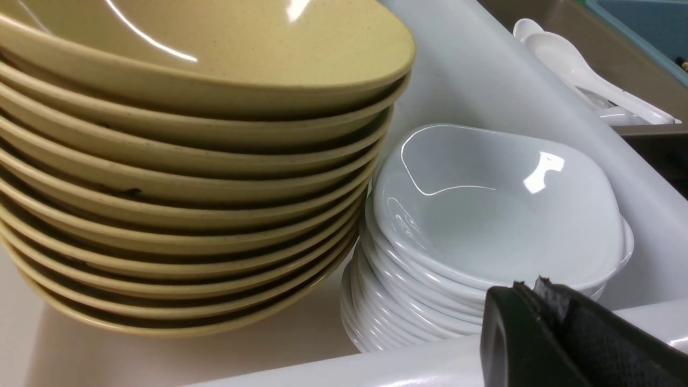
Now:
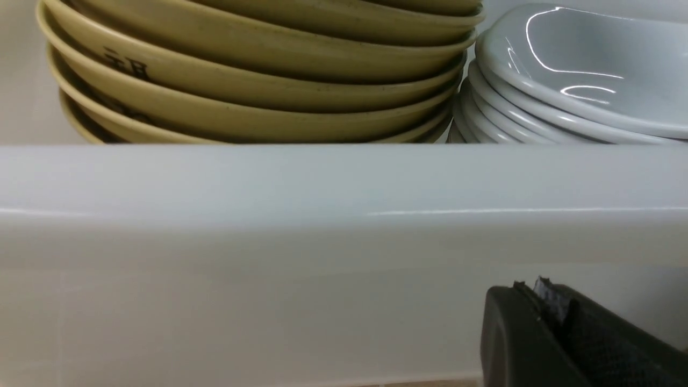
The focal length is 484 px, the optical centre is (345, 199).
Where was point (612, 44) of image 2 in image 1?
[487, 160]
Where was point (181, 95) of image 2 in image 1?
[121, 284]
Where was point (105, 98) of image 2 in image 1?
[54, 276]
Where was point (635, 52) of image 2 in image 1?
[505, 167]
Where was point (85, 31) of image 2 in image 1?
[32, 238]
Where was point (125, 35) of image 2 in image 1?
[68, 245]
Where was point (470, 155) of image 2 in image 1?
[343, 370]
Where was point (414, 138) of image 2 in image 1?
[326, 265]
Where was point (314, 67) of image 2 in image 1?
[231, 252]
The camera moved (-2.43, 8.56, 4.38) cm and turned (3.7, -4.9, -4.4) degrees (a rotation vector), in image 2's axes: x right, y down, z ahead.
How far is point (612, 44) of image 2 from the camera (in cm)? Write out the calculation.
In image 1: (487, 160)
Lens distortion: small
With the camera's turn undone = (487, 160) rotated by (-3.7, 4.9, 4.4) degrees = (534, 204)
Disparity in y = 204 − 44 = 160 px
Pixels from centre = 204 − 199 = 5 px
Depth = (focal length × move down − pixels from centre × move ahead) / disparity = (484 × 8.56 − 5 × 4.38) / 160 = (4143.04 − 21.9) / 160 = 4121.14 / 160 = 25.8 cm
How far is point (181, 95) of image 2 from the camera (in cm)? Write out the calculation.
In image 1: (121, 284)
Lens distortion: small
With the camera's turn undone = (121, 284) rotated by (-3.7, 4.9, 4.4) degrees = (160, 297)
Disparity in y = 297 − 95 = 202 px
Pixels from centre = 297 − 199 = 98 px
Depth = (focal length × move down − pixels from centre × move ahead) / disparity = (484 × 8.56 − 98 × 4.38) / 202 = (4143.04 − 429.24) / 202 = 3713.8 / 202 = 18.4 cm
